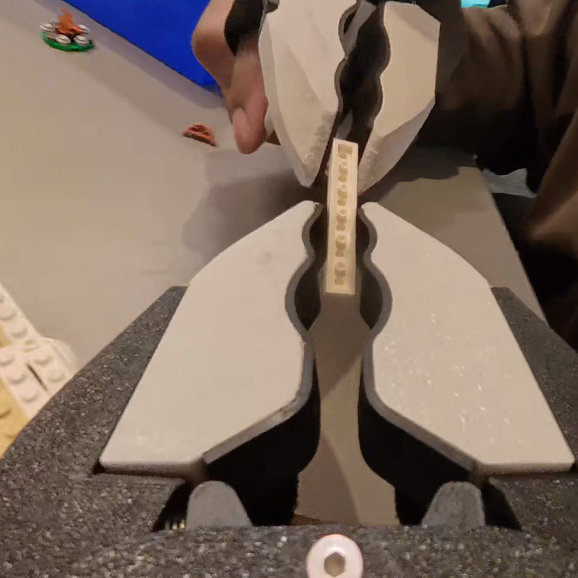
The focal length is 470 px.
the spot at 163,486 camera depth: 66 mm.
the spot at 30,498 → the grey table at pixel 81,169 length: 230 mm.
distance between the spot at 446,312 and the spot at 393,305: 10 mm.
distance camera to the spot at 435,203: 327 mm.
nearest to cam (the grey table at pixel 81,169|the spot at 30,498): The spot at 30,498.
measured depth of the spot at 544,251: 299 mm.
